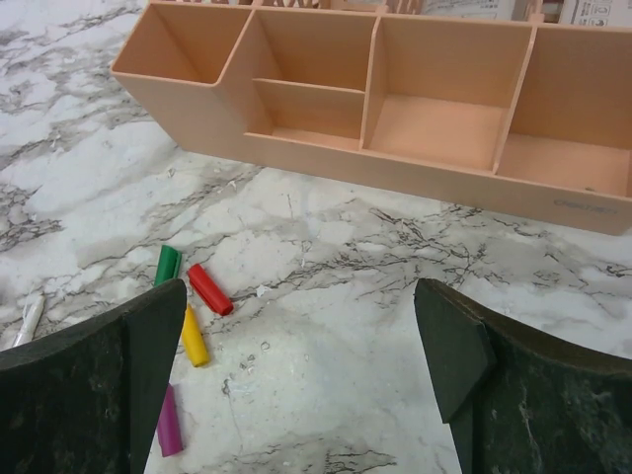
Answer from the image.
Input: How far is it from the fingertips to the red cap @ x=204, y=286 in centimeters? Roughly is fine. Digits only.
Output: 13
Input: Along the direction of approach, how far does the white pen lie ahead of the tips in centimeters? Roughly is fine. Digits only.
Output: 6
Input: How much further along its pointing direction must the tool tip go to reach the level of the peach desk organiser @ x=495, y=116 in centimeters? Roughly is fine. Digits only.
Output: 13
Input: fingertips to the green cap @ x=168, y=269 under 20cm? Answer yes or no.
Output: yes
